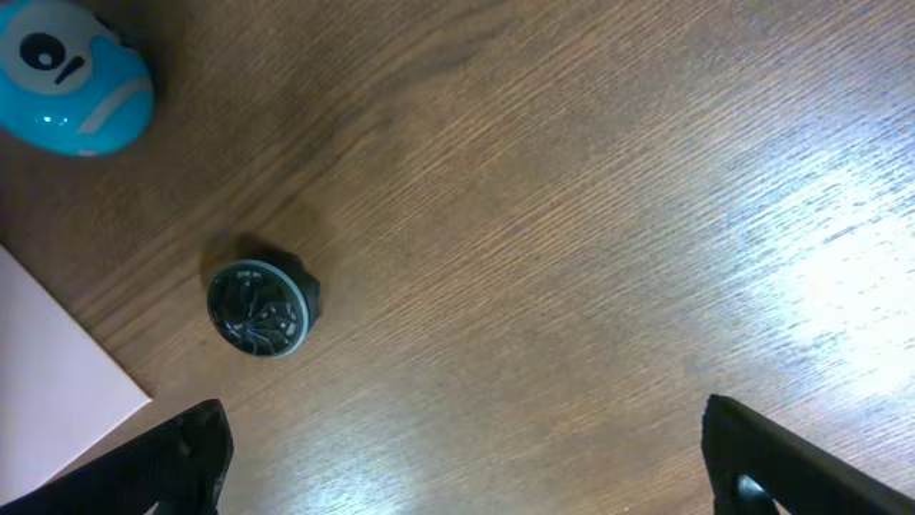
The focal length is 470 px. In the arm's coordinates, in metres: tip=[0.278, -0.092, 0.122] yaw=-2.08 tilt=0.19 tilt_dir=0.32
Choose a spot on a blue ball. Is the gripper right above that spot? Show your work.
Blue ball: pixel (77, 100)
Going straight down, the gripper lands at: (495, 247)
Error right in the image ≈ -0.159 m
Error up in the image ≈ 0.067 m
Image right, in the arm's axes = (cos(yaw), sin(yaw)) = (cos(-2.08), sin(-2.08)) = (-0.487, -0.873)
Image up, in the arm's axes = (-sin(yaw), cos(yaw)) = (0.873, -0.487)
Move = error right × image right + error up × image up = -0.159 × (-0.487, -0.873) + 0.067 × (0.873, -0.487) = (0.136, 0.106) m
New position = tip + move = (0.278, -0.092) + (0.136, 0.106) = (0.414, 0.014) m
Length of the move = √(0.136² + 0.106²) = 0.172 m
Lined up (within 0.02 m)? 0.172 ≥ 0.02, so no
